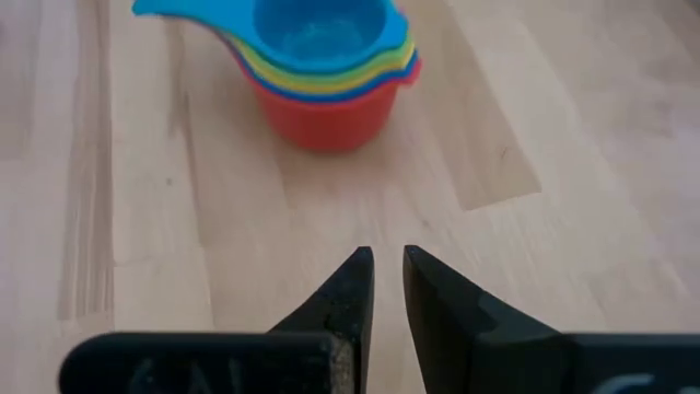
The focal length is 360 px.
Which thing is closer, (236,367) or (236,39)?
(236,367)

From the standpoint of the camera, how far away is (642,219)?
193 mm

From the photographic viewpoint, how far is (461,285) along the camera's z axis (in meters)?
0.078

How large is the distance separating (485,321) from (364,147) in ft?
0.517

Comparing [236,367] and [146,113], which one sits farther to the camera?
[146,113]

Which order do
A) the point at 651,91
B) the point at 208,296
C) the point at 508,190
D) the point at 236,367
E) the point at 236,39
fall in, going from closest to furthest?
the point at 236,367 → the point at 236,39 → the point at 208,296 → the point at 508,190 → the point at 651,91

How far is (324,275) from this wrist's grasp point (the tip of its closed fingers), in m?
0.079

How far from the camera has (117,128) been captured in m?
0.214

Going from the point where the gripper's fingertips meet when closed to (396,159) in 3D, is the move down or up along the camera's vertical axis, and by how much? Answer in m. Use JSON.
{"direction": "up", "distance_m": 0.043}

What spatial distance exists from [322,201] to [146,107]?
128 mm

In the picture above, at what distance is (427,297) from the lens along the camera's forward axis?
0.261 feet

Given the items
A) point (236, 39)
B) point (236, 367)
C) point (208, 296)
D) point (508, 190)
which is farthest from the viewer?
point (508, 190)

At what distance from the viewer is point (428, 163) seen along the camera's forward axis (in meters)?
0.205

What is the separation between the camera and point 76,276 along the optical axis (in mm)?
181

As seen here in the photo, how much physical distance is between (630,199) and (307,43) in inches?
7.73

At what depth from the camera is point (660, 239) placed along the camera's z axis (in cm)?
18.9

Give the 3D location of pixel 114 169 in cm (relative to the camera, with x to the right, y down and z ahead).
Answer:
(-13.8, -1.8, 20.4)

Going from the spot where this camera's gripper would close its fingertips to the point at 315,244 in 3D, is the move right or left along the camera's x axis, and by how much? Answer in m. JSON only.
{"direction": "left", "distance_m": 0.030}

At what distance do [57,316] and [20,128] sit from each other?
122mm

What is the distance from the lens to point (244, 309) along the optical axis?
17.6cm

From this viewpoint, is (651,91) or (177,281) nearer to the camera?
(177,281)

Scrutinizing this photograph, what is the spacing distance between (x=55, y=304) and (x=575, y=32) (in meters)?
0.354

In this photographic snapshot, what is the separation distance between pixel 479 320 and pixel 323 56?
0.508 feet

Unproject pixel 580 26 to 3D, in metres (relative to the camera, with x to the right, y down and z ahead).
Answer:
(0.159, -0.121, 0.245)

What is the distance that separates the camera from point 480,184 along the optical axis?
200 millimetres

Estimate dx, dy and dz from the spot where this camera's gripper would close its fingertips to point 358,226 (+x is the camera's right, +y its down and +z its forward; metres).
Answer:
(-0.007, -0.005, 0.082)

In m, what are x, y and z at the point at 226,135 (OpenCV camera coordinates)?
(-0.075, -0.039, 0.212)
